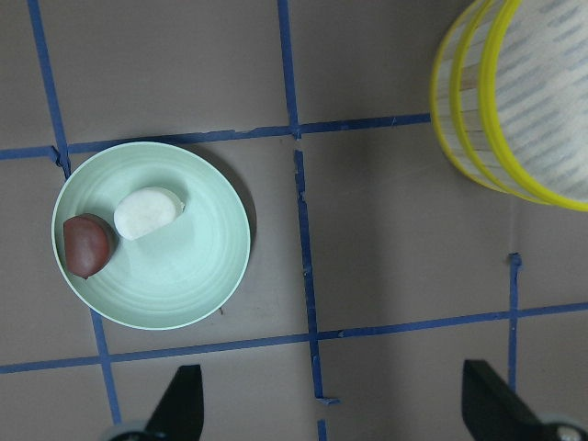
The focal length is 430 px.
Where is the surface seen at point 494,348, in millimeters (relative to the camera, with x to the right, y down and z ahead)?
(241, 154, 517)

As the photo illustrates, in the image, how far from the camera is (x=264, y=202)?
1.522 ft

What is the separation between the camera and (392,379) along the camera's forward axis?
51.7 centimetres

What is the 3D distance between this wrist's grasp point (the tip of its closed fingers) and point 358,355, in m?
0.37

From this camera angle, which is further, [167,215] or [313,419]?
[313,419]

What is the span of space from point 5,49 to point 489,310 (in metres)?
0.59

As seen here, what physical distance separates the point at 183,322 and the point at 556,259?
434 mm

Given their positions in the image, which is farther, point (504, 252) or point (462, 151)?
point (504, 252)

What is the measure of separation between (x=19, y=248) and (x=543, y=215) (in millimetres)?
581

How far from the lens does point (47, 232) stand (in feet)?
1.50

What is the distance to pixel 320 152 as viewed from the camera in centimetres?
45.6

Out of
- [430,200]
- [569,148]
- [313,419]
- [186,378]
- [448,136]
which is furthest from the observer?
[313,419]

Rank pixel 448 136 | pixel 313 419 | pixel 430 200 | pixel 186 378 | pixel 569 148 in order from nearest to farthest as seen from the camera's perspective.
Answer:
pixel 186 378 → pixel 569 148 → pixel 448 136 → pixel 430 200 → pixel 313 419

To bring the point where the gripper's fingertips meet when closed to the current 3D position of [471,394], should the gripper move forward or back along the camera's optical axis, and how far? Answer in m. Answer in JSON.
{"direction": "back", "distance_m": 0.021}

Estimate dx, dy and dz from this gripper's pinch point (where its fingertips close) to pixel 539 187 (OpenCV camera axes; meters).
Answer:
(0.190, -0.086, 0.193)

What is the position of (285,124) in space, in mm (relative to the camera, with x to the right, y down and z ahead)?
(-12, -103, 448)

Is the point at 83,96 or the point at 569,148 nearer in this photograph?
the point at 569,148

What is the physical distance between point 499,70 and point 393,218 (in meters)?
0.18

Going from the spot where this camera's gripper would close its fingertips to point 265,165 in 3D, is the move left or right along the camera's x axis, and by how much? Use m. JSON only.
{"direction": "left", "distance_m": 0.045}

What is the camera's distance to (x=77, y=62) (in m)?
0.42

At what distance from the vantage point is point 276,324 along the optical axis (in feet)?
1.62

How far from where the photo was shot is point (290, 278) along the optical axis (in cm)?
48.4

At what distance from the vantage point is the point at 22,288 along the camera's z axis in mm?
467

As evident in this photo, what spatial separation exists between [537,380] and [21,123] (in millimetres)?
660

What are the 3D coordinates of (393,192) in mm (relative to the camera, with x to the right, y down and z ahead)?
(107, -33, 470)

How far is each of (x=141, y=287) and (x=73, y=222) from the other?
10.0 centimetres

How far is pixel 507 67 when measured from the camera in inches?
14.12
